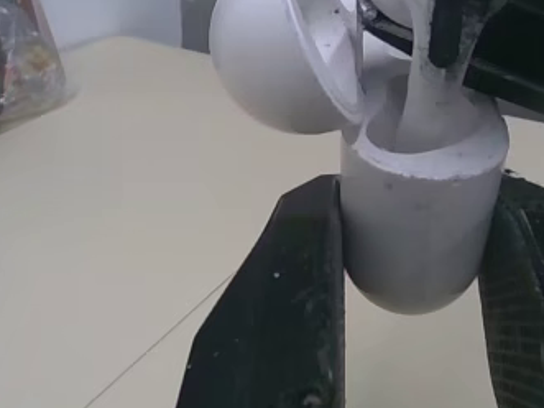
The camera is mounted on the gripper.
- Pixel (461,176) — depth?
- 7.0 cm.
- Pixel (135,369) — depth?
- 31.3 cm.
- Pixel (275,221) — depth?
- 7.9 cm.
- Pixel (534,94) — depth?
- 7.3 cm.
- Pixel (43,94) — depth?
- 59.5 cm.
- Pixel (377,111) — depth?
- 7.5 cm.
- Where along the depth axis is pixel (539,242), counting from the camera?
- 7.0 cm.
